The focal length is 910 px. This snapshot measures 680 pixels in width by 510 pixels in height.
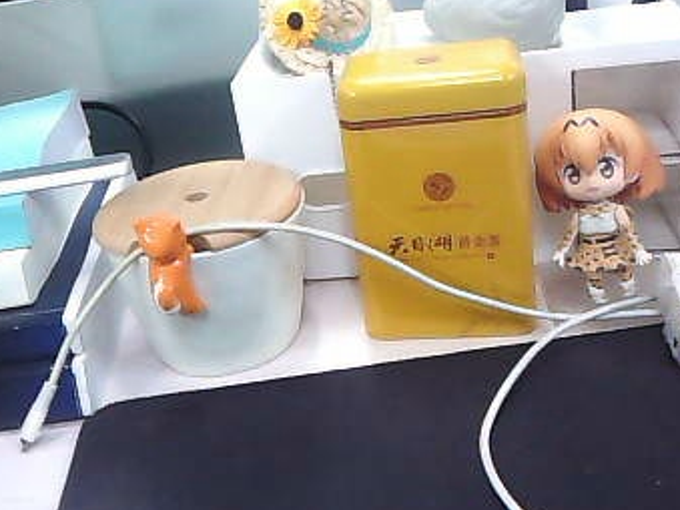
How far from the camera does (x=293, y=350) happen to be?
1.520 feet

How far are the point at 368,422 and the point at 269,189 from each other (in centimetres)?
12.4

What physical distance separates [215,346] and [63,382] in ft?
0.240

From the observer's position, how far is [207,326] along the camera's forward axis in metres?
0.431

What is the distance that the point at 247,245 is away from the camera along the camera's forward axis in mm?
413

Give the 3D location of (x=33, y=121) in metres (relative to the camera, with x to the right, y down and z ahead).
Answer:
(-0.186, -0.081, 0.540)

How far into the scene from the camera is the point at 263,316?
441 mm

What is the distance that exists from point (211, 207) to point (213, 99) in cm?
24.5

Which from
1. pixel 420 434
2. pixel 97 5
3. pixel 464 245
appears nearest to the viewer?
pixel 420 434

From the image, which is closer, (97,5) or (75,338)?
(75,338)

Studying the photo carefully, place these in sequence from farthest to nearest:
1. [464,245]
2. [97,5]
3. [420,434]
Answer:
[97,5] → [464,245] → [420,434]

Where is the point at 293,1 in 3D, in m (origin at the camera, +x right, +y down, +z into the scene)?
(-0.024, -0.131, 0.465)

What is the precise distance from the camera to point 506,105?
1.321 ft

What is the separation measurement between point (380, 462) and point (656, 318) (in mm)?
162

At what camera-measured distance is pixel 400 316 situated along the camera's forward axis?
1.494 feet

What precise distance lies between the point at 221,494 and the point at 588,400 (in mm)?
160

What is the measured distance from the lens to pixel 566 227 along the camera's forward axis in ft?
1.499

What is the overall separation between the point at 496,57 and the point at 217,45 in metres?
0.285

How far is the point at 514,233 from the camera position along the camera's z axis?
1.419 ft

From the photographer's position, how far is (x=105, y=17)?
0.627m

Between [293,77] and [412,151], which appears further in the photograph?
[293,77]

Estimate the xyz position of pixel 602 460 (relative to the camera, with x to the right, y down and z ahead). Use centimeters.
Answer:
(10.1, 7.9, 36.6)

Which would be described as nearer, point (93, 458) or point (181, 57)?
point (93, 458)
